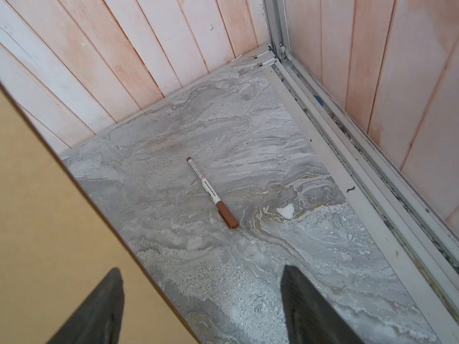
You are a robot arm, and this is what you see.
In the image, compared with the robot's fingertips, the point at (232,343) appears lower.
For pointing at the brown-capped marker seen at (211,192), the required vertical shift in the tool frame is down.
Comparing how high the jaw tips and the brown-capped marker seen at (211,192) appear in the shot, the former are lower.
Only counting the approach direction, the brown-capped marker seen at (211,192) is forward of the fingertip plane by 23.2 centimetres.
